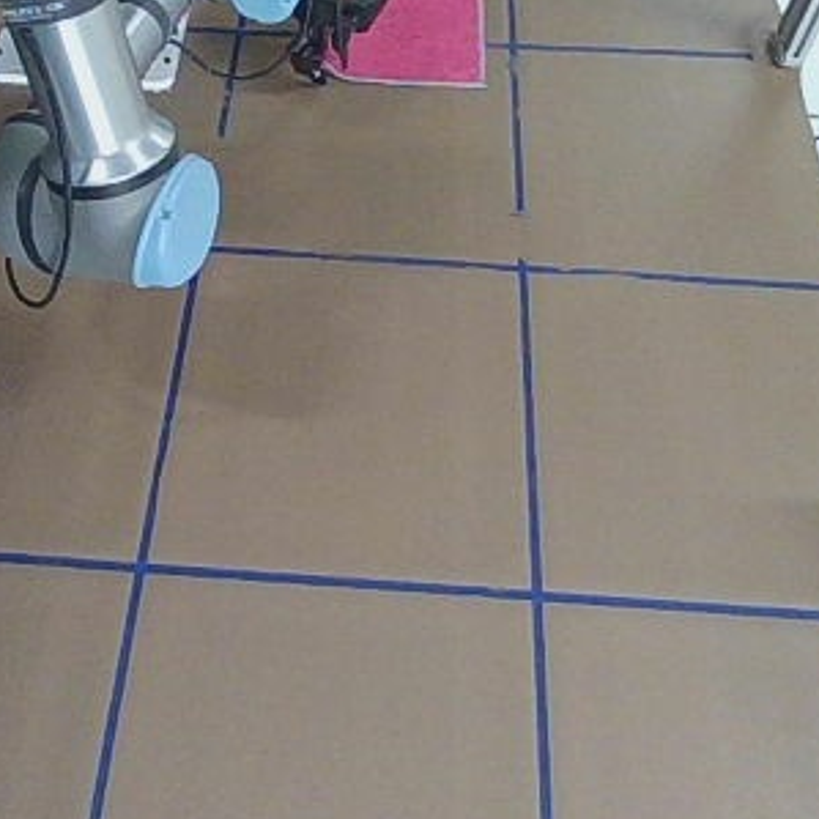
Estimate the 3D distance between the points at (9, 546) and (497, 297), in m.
0.612
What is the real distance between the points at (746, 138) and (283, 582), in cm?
85.7
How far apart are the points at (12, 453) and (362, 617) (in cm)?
41.6
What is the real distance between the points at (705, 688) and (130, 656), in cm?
54.9
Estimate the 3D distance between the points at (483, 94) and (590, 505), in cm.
60.8
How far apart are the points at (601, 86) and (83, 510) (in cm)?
89.5
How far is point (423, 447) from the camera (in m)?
1.098
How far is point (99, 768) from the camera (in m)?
0.919
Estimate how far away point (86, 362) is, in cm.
116.0
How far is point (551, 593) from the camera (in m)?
1.008
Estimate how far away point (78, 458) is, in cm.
109.1
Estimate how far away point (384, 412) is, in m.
1.123
